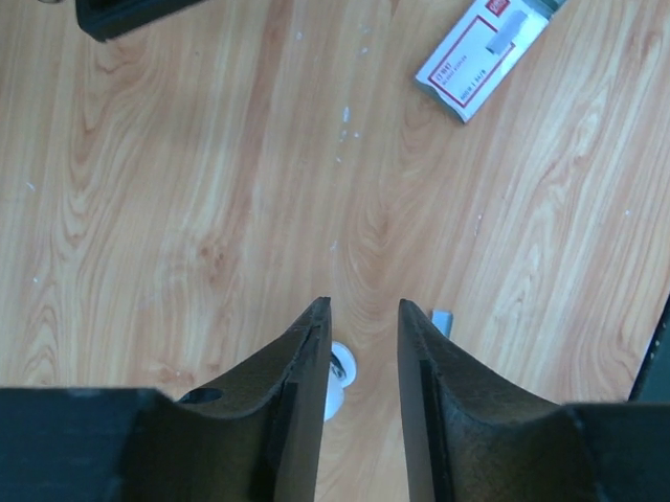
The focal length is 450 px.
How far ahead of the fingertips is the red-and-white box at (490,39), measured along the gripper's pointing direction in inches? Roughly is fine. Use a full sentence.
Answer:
To be level with the red-and-white box, the gripper must still advance 7 inches.
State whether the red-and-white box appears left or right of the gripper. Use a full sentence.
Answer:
From the hand's current position, the red-and-white box is to the right.
